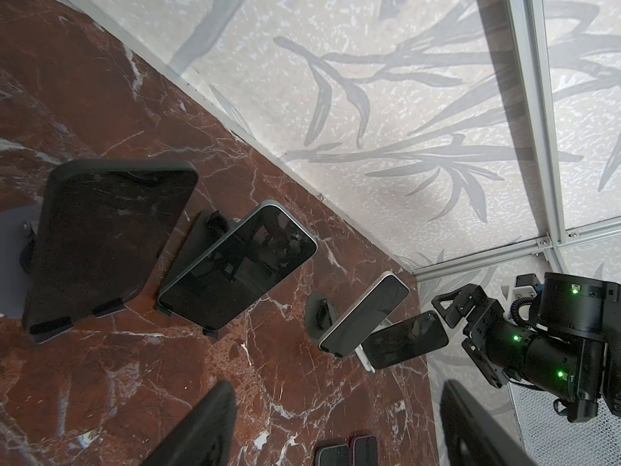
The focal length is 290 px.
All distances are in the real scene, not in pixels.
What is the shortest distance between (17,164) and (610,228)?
1.02 metres

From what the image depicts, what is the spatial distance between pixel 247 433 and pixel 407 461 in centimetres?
40.9

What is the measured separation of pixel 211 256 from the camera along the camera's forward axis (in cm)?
26.5

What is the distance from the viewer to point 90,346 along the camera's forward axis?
258mm

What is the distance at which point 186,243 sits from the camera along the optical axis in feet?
1.10

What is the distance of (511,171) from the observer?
21.36 inches

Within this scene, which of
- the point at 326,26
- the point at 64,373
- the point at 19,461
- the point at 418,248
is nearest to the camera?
the point at 19,461

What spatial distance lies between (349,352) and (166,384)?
257mm

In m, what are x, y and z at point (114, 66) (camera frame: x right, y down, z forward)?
(-0.212, -0.171, 0.341)

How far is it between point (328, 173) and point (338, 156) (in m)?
0.05

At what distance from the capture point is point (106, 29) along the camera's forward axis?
34.5 cm

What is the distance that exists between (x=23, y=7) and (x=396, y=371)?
738 millimetres

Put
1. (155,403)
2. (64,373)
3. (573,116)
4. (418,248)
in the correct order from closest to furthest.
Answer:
(64,373)
(155,403)
(573,116)
(418,248)

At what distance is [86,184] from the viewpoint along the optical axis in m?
0.15

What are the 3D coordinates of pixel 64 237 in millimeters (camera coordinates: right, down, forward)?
(-127, 2, 166)

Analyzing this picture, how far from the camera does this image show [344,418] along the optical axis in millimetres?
461

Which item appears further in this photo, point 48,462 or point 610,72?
point 610,72

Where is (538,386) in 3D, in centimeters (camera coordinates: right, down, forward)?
(26.0, 16.3, 30.6)

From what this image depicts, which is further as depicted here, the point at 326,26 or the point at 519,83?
the point at 519,83

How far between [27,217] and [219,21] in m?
0.28

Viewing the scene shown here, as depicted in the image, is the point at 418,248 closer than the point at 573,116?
No

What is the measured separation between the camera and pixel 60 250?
17.1 cm

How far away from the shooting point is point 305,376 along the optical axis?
42.5 cm
